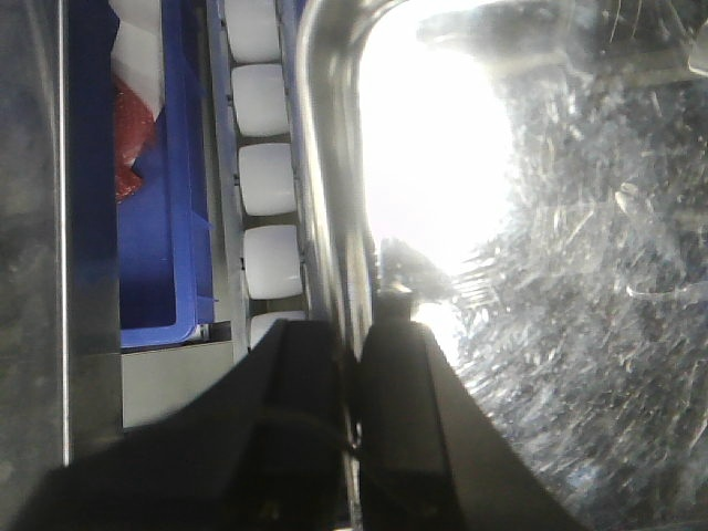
Input: what is distance of point (597, 153) to the camera
Output: 5.8 inches
Input: What distance separates point (587, 485) from the camera?
Output: 5.9 inches
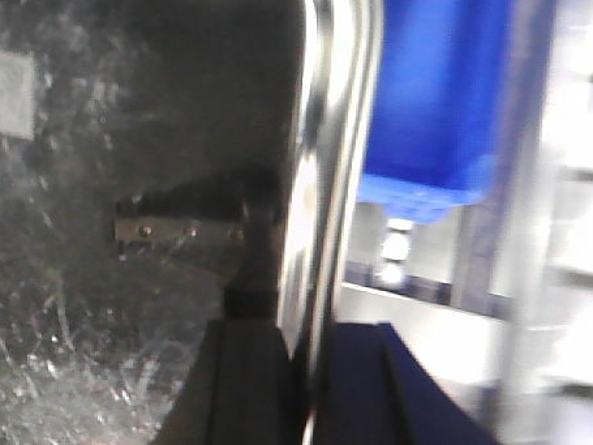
Input: what is distance of point (137, 9) to the camera
Output: 5.9 inches
Input: What distance separates point (39, 403) from the camera?
Output: 6.7 inches
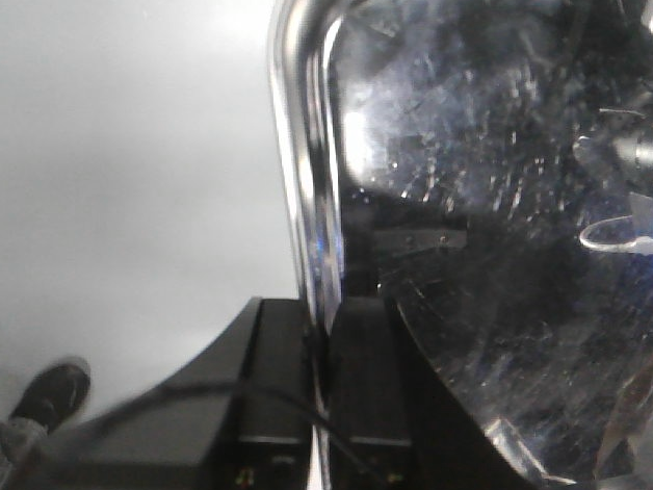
Input: what is distance of point (555, 76) to the camera
Output: 5.2 inches
Input: What distance separates point (32, 386) from the camera?
Output: 44.5 inches
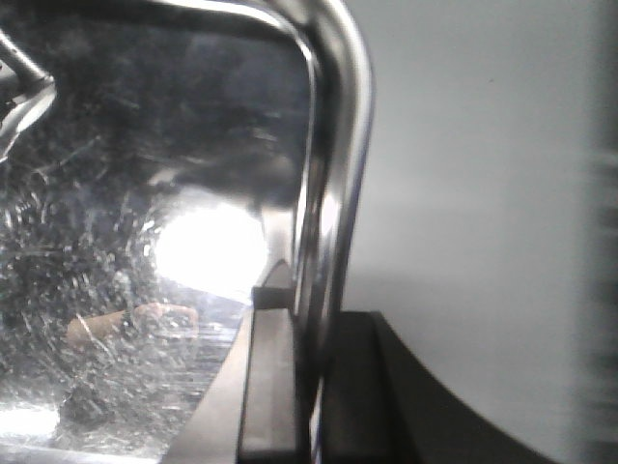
Input: what is distance of point (76, 400) to the camera
Output: 6.3 inches
Input: What distance separates point (52, 238) from the camera?
Output: 6.6 inches
